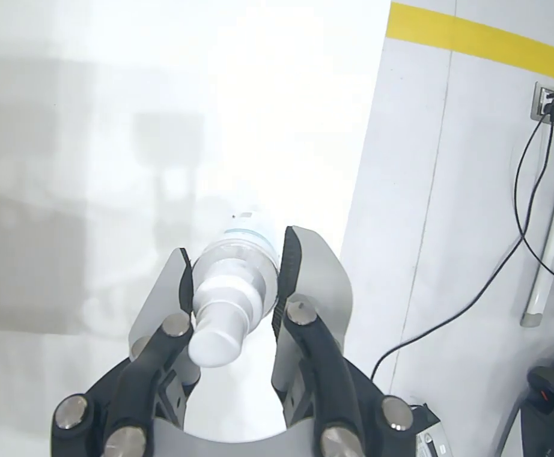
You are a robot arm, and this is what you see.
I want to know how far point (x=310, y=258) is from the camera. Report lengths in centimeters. about 10 cm
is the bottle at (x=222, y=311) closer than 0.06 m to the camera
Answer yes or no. no
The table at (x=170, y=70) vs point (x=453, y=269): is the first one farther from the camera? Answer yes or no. no
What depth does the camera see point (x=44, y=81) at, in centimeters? about 21 cm
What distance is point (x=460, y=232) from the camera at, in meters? about 0.91 m
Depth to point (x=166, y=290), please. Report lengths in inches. about 4 in
